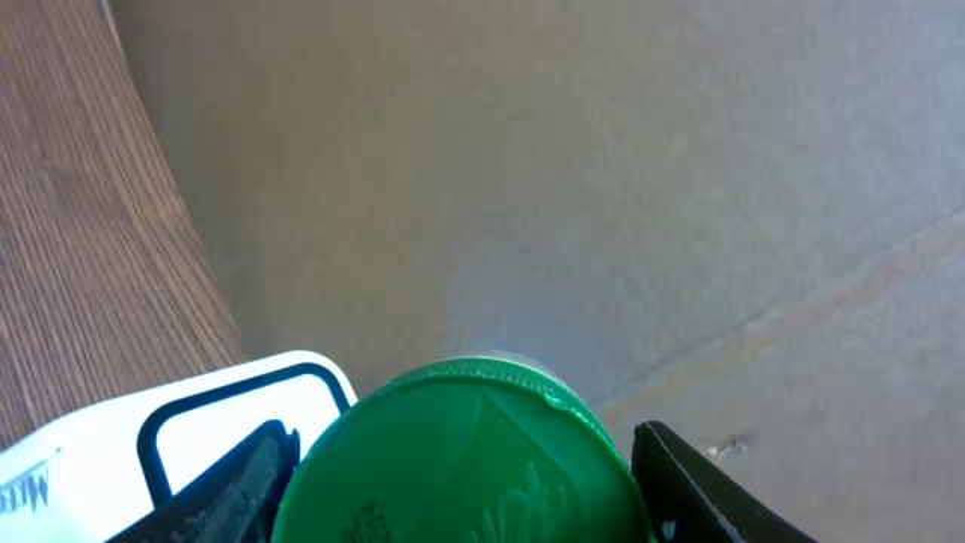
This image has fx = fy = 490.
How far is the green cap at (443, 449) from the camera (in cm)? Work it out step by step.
Real size ~ 5.3 cm
Edge pixels: (311, 449), (617, 449)
Size in the image = 617 - 311 = 306 px
Depth = focal length * real size / size in the image = 490 * 5.3 / 306 = 8.5 cm
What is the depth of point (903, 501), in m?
0.19
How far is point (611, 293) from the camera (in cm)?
24.0
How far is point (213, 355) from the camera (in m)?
0.30
